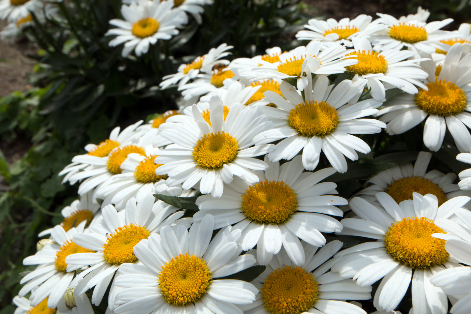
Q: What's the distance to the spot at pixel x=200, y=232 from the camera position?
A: about 9.0 inches
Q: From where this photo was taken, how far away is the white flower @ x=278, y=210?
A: about 9.1 inches
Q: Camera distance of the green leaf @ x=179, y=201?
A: about 9.8 inches
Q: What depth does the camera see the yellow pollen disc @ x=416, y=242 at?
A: about 8.9 inches
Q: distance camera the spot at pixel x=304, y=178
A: about 9.6 inches
